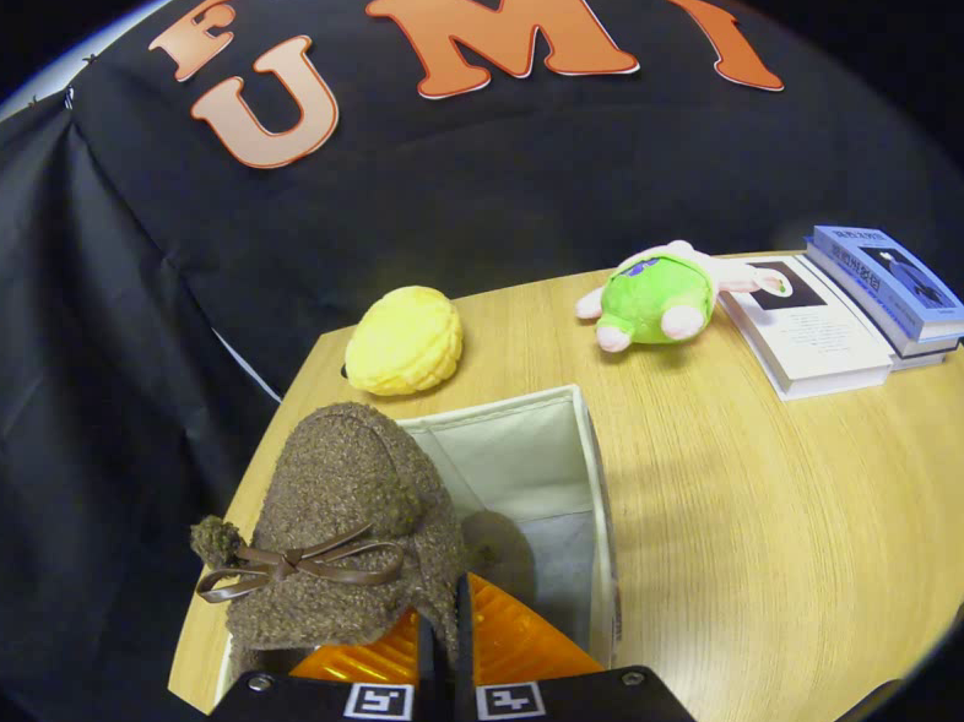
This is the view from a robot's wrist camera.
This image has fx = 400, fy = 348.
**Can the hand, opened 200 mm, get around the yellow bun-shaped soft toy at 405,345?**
yes

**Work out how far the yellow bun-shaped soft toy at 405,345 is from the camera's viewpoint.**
The yellow bun-shaped soft toy at 405,345 lies at roughly 470 mm from the camera.

